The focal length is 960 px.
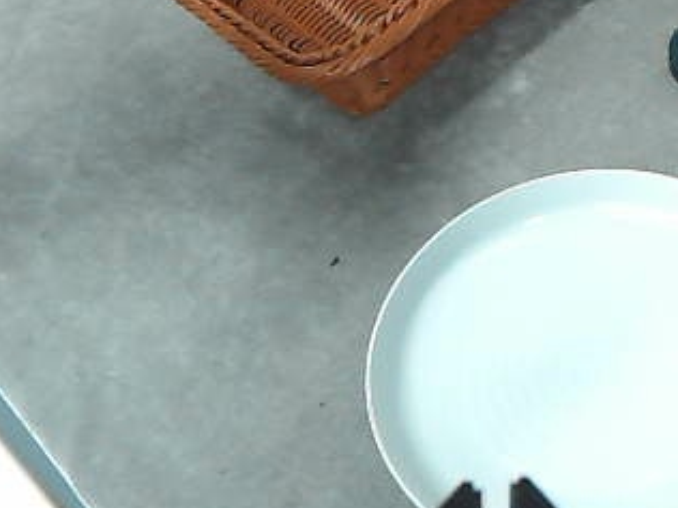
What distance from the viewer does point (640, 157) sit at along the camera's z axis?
1.479ft

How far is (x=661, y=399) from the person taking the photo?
372 mm

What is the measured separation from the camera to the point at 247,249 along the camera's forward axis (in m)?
0.50

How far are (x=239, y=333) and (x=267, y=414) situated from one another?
0.05 m

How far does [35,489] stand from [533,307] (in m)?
0.24

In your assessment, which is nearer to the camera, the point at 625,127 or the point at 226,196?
the point at 625,127

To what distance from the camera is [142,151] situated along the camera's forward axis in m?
0.57

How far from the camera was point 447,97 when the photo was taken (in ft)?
1.69

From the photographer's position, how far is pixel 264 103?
559mm

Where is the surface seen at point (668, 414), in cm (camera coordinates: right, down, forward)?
(13.0, 6.4, 36.8)

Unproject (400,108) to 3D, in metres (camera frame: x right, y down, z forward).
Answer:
(0.033, -0.079, 0.523)

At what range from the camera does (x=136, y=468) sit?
443 millimetres

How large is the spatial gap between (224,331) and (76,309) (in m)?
0.09

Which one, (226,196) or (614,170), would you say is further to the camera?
(226,196)

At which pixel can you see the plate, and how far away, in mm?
[597,363], 391 mm

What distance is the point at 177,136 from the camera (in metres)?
0.57

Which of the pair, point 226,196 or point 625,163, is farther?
point 226,196

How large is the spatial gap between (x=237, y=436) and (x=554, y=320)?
0.15 meters
